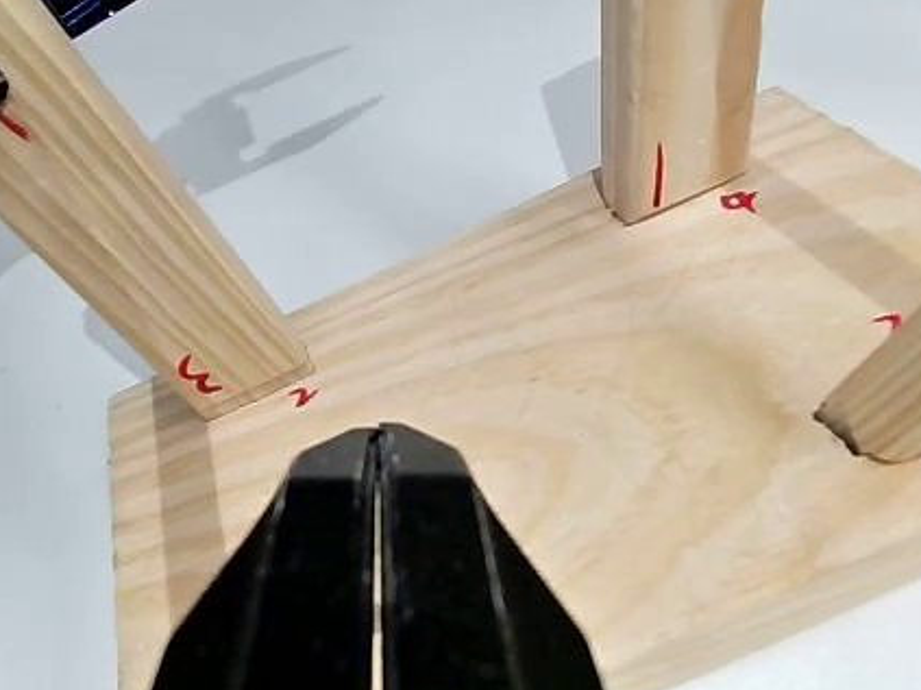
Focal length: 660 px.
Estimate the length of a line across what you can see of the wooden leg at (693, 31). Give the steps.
True size ~ 4.0 cm
Edges: (604, 31), (758, 31)
Size in the image = 758 - 604 = 154 px
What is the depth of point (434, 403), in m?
0.188
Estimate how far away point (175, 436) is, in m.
0.216
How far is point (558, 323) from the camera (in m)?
0.191
